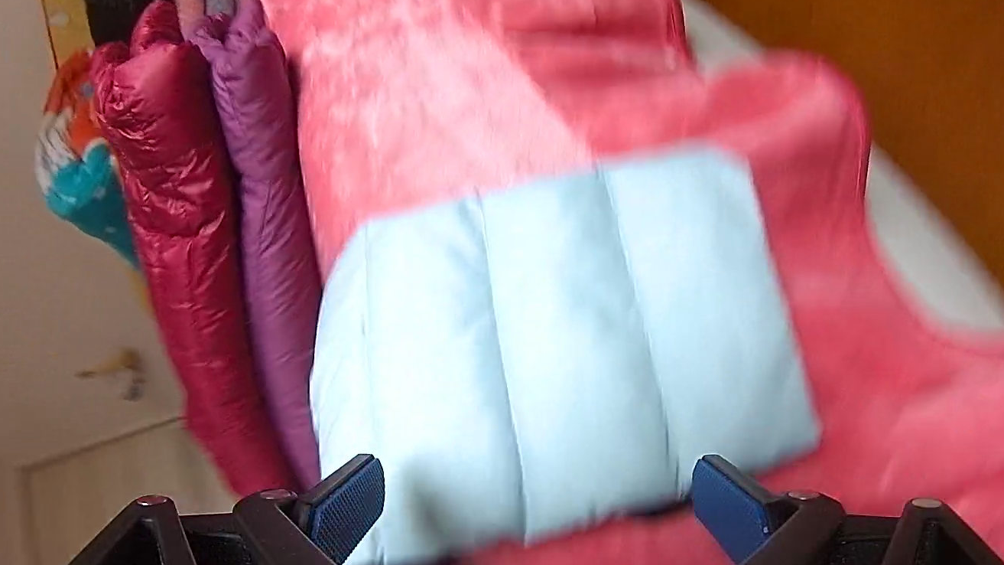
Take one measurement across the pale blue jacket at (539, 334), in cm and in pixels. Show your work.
True span ≈ 12.1 cm
Edge pixels: (503, 190), (588, 523)
Apparent span = √((588 - 503)² + (523 - 190)²) = 344 px
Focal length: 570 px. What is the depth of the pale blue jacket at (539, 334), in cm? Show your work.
Depth = focal length × true span / apparent span = 570 × 12.1 / 344 = 20.0 cm
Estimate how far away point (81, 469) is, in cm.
226.8
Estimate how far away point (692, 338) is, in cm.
18.8
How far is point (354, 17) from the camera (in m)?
0.31
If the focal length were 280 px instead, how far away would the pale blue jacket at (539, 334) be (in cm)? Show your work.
Depth = focal length × true span / apparent span = 280 × 12.1 / 344 = 9.8 cm
